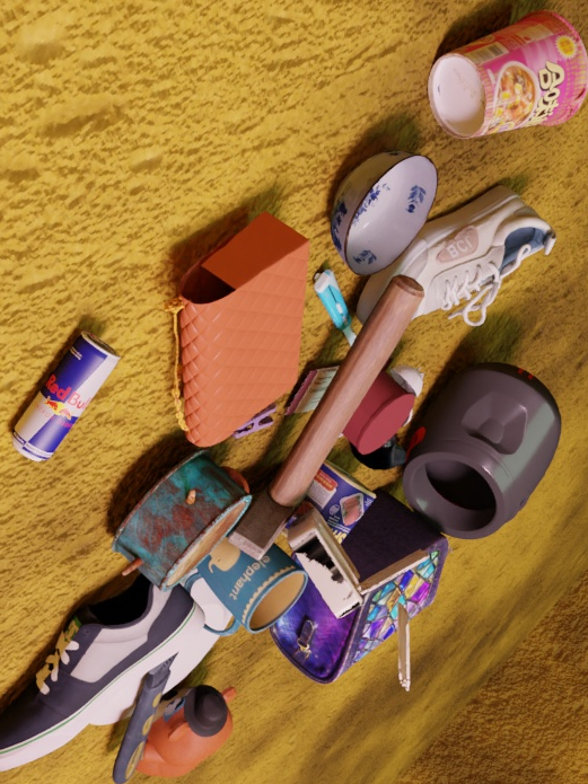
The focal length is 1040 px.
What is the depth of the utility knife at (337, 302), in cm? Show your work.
Edges: (321, 270), (351, 345)
True size parallel to the image plane ~ 7.6 cm
Size in the image = sqrt((351 - 321)**2 + (345 - 270)**2) = 81 px
Depth = focal length * true size / size in the image = 1040 * 7.6 / 81 = 97.6 cm
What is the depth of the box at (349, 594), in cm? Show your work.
Edges: (402, 504), (402, 687)
True size parallel to the image plane ~ 18.6 cm
Size in the image = 687 - 504 = 183 px
Depth = focal length * true size / size in the image = 1040 * 18.6 / 183 = 105.7 cm
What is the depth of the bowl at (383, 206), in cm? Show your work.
Edges: (381, 152), (381, 270)
True size parallel to the image plane ~ 9.9 cm
Size in the image = 270 - 152 = 118 px
Depth = focal length * true size / size in the image = 1040 * 9.9 / 118 = 87.3 cm
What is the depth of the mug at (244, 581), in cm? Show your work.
Edges: (281, 548), (204, 626)
True size parallel to the image plane ~ 11.1 cm
Size in the image = sqrt((281 - 204)**2 + (626 - 548)**2) = 110 px
Depth = focal length * true size / size in the image = 1040 * 11.1 / 110 = 104.9 cm
